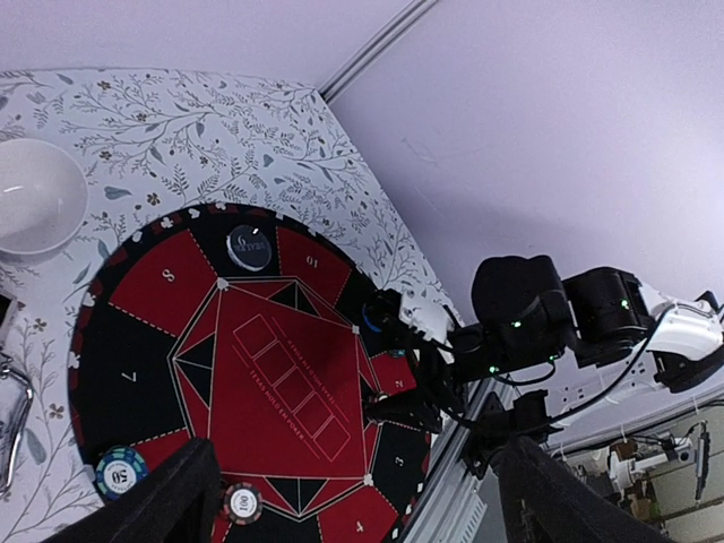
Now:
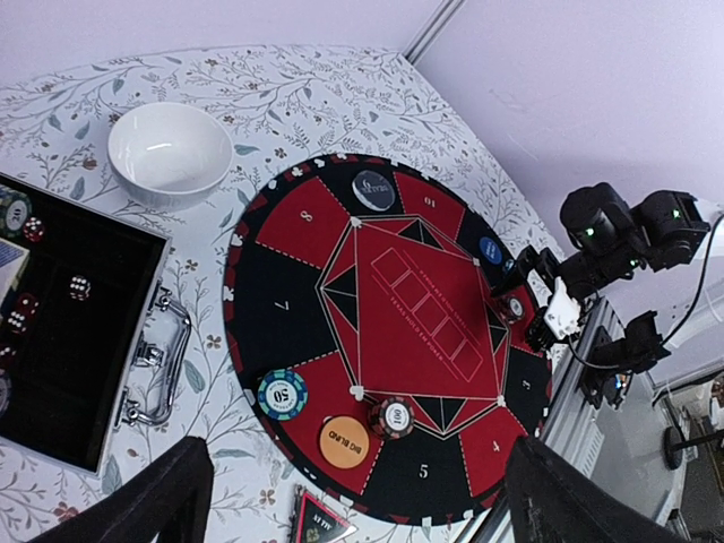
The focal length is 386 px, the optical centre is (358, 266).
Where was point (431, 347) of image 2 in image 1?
[291, 425]
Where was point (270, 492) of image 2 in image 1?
out of view
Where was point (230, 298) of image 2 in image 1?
[75, 365]
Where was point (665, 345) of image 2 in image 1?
[554, 424]
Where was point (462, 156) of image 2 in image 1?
[359, 209]
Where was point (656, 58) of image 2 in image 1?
[583, 125]
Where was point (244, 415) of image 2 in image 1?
[85, 491]
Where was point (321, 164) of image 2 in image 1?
[196, 215]
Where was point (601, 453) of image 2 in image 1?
[482, 521]
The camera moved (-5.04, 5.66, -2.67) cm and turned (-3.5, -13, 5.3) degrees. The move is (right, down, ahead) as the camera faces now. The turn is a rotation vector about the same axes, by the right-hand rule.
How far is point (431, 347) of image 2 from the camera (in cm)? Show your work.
Same point in image 1: (291, 425)
Lens distortion: too large to triangulate
Depth ≈ 43.1 cm
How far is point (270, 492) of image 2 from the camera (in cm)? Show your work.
Same point in image 1: out of view, so can't triangulate
Depth ≈ 27.5 cm
